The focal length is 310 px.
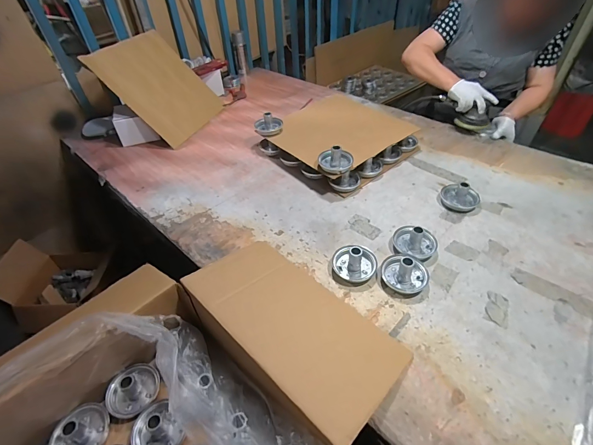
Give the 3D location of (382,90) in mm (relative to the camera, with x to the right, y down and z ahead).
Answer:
(625, -955, 2264)

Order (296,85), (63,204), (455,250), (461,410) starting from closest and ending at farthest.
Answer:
(461,410) → (455,250) → (63,204) → (296,85)

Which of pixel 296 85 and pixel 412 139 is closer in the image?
pixel 412 139

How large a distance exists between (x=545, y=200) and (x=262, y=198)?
0.779m

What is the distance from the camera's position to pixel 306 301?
24.68 inches

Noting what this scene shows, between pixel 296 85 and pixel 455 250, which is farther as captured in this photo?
pixel 296 85

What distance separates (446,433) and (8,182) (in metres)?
1.618

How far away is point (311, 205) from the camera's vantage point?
0.853 meters

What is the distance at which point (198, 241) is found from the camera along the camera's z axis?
77.0 centimetres

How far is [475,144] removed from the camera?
3.621 feet

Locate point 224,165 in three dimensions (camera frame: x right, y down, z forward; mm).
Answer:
(-238, -188, 1034)

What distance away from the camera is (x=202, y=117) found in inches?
50.45

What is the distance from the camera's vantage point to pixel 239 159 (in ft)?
3.493

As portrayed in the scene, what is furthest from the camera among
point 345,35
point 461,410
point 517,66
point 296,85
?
point 345,35

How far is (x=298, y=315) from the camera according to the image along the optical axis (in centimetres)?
60.2

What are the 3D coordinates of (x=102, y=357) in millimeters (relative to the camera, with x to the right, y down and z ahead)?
(-346, 241, 557)

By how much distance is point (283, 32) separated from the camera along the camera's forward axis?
195.0 cm

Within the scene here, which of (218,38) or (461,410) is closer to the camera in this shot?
(461,410)

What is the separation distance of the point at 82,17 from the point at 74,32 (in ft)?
1.080

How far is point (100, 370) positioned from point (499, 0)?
1648 millimetres

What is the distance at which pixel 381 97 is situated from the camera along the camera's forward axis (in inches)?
86.45

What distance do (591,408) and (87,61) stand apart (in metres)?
1.514

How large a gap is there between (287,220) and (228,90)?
1.021 m
